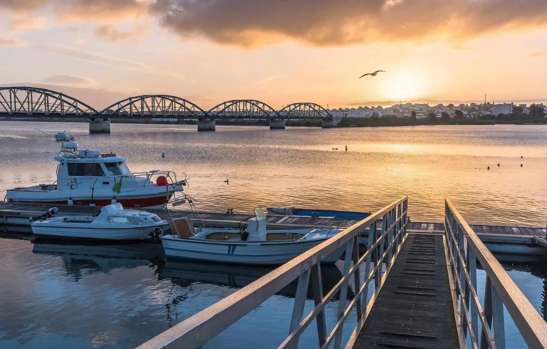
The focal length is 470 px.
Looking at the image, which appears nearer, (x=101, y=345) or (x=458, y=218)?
(x=458, y=218)

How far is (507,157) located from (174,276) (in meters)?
71.9

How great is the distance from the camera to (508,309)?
221cm

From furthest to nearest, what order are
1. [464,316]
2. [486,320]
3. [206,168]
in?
[206,168] > [464,316] > [486,320]

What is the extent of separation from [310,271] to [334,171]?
175 feet

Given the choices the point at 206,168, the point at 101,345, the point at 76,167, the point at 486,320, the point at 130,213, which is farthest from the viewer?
the point at 206,168

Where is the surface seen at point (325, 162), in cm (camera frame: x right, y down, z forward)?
(751, -166, 6775)

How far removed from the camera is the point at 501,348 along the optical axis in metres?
3.02

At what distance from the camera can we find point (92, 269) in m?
17.7

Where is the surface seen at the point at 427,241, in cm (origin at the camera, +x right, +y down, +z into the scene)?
(416, 181, 1277)

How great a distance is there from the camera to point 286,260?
1714 cm

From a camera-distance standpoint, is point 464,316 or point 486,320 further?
point 464,316

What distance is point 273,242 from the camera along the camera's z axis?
17.0 metres

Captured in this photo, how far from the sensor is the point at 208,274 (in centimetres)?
1683

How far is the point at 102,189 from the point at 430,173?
41187 mm

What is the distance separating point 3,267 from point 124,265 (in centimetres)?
448

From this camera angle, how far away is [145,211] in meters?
22.9

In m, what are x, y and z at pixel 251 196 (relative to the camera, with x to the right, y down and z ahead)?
(-1.66, 1.67, 35.59)

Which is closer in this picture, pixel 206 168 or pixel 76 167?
pixel 76 167

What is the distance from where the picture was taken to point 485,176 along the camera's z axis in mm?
51000

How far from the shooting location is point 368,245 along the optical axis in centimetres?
672

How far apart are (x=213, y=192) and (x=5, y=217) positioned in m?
16.5

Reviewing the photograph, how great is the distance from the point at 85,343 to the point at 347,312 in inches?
349
